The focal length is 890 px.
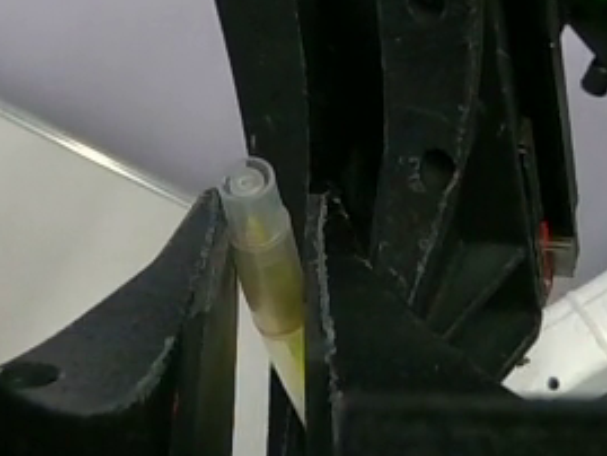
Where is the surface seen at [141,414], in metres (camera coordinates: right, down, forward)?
(-0.011, 0.012, 0.060)

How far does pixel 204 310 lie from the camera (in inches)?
3.76

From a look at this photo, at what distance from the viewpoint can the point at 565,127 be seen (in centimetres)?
20.8

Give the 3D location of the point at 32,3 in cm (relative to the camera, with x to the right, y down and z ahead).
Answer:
(-23.5, -19.5, 75.0)

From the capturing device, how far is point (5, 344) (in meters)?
0.600

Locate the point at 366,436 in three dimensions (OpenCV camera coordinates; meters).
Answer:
(0.002, 0.008, 0.034)

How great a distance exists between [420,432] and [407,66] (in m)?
0.146

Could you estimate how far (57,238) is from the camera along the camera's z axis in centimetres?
68.3

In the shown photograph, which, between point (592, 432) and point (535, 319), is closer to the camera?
point (592, 432)

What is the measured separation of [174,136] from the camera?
0.812m

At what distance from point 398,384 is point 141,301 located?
3.3 cm

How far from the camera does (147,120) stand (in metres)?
0.806

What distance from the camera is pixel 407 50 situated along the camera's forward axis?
0.567 ft

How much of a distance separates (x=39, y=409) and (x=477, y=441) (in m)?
0.021

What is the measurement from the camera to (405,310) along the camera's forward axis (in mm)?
97

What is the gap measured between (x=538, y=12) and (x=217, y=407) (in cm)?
13.4

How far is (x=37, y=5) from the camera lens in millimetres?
752

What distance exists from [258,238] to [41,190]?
0.617m
